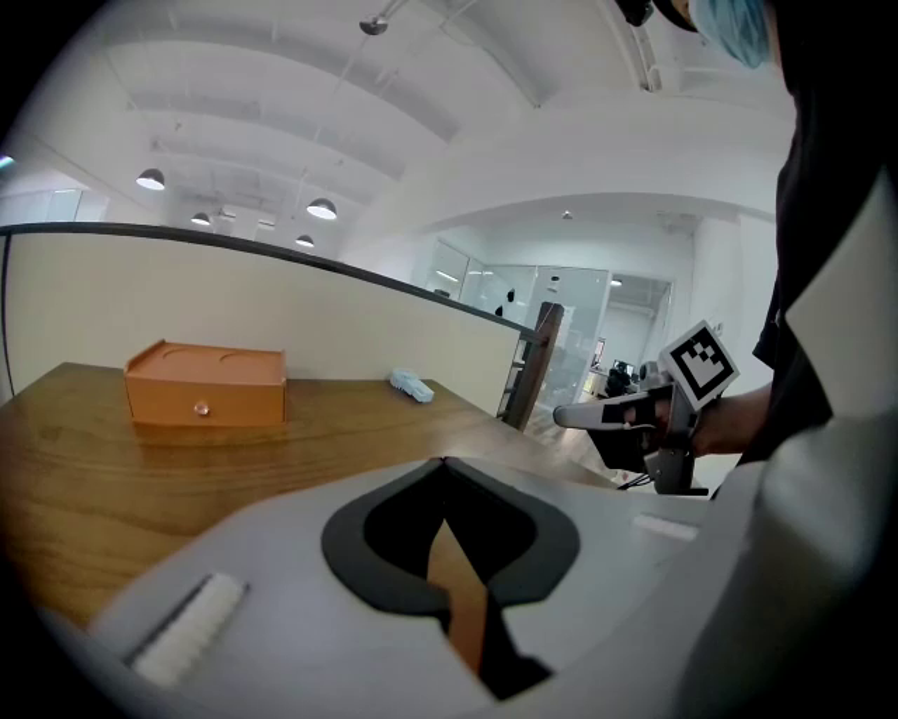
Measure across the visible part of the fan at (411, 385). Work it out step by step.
Actual size ≈ 13.2 cm
Edges: (391, 372), (433, 399)
Apparent size = √((433 − 391)² + (399 − 372)²) = 50 px
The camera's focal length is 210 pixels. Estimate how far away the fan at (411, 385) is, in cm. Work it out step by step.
Distance from the camera = focal length × actual size / apparent size = 210 × 13.2 / 50 = 55.4 cm
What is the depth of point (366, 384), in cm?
52.2
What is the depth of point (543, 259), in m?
3.335
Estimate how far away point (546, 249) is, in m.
3.276
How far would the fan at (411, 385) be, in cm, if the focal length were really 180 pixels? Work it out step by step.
Distance from the camera = focal length × actual size / apparent size = 180 × 13.2 / 50 = 47.5 cm
